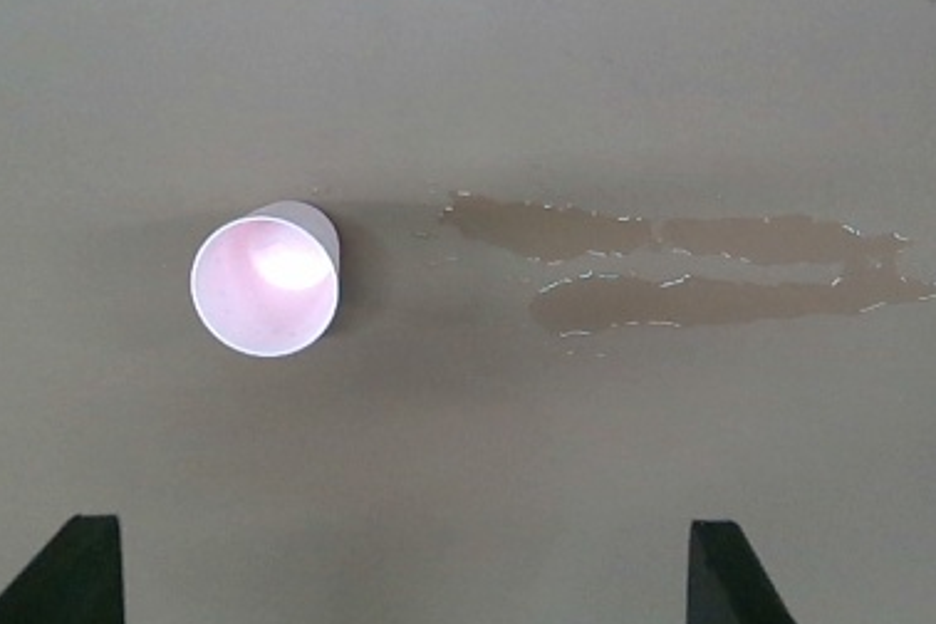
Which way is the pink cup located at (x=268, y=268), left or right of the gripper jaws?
left
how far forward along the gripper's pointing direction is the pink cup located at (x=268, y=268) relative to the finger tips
about 0.405 metres
